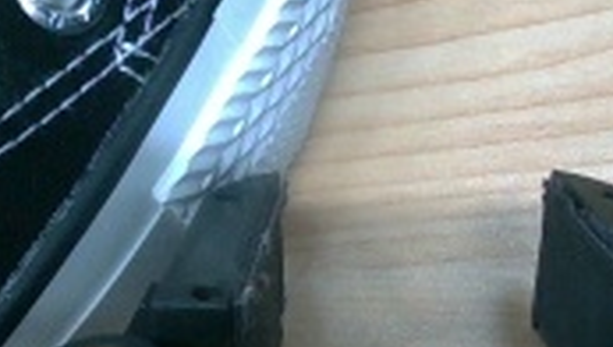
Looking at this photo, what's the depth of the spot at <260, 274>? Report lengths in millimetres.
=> 78 mm
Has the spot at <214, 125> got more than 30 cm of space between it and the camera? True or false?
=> false
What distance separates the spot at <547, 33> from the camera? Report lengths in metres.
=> 0.140 m
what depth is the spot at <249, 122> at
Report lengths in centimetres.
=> 11.2 cm
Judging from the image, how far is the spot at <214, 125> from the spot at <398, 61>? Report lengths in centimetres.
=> 4.6 cm
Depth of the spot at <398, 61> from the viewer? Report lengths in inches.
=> 5.5 in
